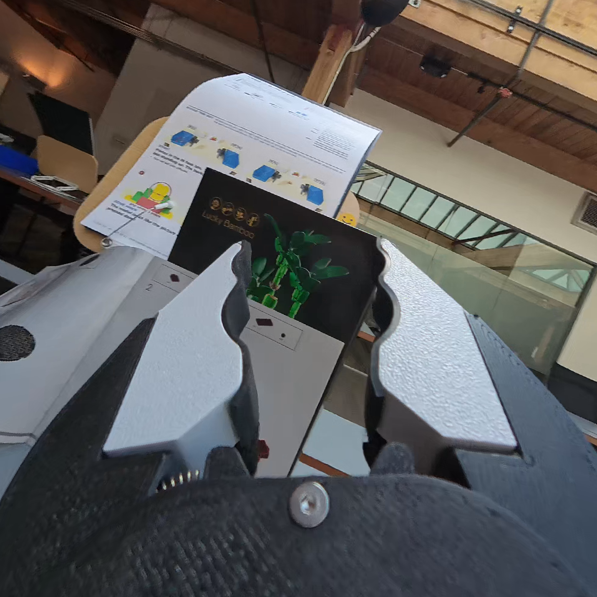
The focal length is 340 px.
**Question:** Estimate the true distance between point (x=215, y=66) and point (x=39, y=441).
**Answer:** About 562.2cm, straight-line.

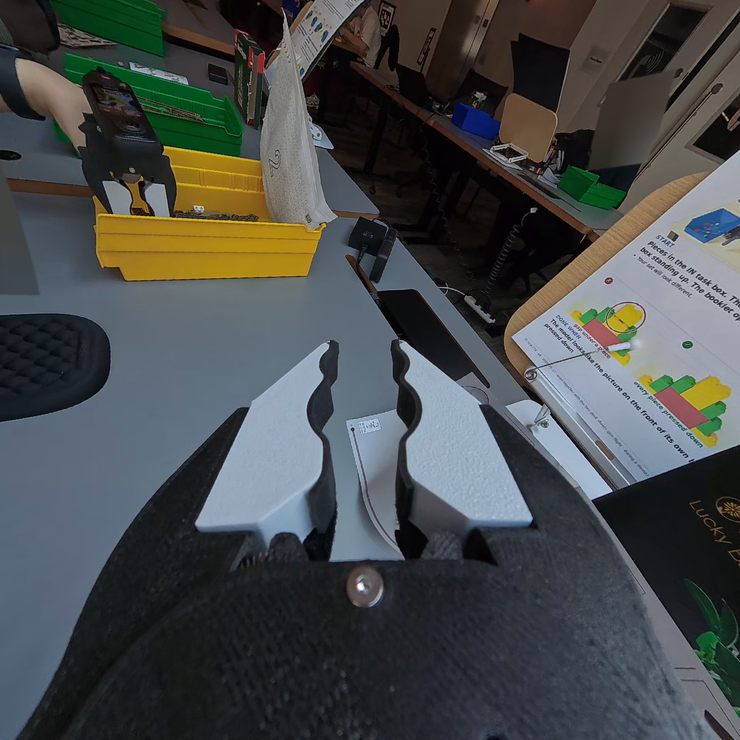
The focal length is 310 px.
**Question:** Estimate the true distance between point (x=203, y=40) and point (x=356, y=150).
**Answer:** About 247.6cm, straight-line.

